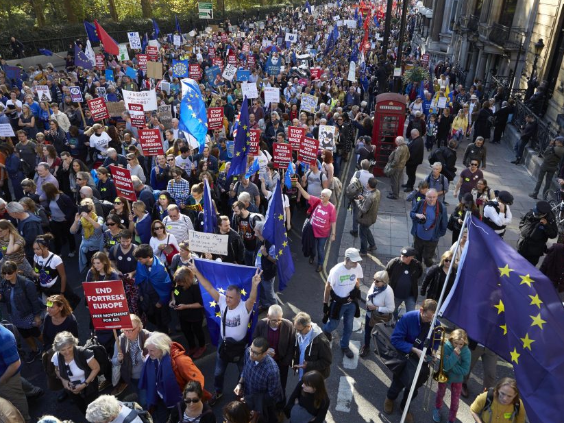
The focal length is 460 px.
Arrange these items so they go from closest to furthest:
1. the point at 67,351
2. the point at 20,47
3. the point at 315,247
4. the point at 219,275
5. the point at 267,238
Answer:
1. the point at 67,351
2. the point at 219,275
3. the point at 267,238
4. the point at 315,247
5. the point at 20,47

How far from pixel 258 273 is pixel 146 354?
1.54m

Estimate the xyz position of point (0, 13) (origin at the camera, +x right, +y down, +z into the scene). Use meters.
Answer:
(-20.89, -14.70, 34.81)

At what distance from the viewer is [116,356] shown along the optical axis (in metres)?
5.35

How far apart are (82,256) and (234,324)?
10.8 feet

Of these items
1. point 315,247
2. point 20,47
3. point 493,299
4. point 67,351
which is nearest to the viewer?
point 493,299

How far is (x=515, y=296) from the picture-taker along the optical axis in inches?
146

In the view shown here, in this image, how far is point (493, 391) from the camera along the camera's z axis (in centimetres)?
432

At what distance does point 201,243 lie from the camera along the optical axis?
6598 millimetres

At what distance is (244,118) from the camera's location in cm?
1012

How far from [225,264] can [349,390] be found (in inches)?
93.3

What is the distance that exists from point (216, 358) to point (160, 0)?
173 ft

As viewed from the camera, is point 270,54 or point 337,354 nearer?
point 337,354

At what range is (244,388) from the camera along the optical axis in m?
4.94

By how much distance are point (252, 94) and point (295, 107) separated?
4.66ft

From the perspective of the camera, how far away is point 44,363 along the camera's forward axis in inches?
200

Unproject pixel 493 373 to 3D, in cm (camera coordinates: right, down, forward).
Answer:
(271, 207, 579)

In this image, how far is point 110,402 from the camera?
3986 millimetres

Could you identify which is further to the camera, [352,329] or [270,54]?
[270,54]

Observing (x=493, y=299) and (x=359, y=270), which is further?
(x=359, y=270)

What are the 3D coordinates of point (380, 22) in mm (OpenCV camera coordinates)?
(13395, -25654, 61849)

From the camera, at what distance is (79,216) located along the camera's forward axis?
7584 mm

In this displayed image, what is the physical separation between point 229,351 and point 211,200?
2.70 m
